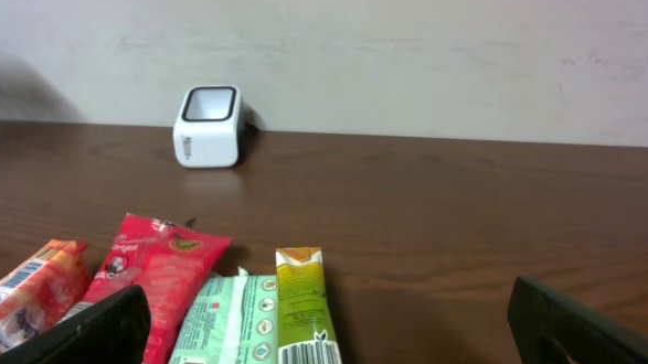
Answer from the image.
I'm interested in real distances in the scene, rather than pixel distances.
**Question:** How far from the point at (597,302) is the point at (176,169)? Roughly is fine.
**Answer:** ~51 cm

**Question:** Who is nearer to the camera, the point at (176,169) or the point at (597,302)?
**Answer:** the point at (597,302)

**Question:** How far does the camera sit from the point at (639,50)? Roughly is fine.
**Answer:** ~50 cm

**Question:** Which is farther away in this picture, the point at (4,356) or the point at (569,227)?
**Answer:** the point at (569,227)

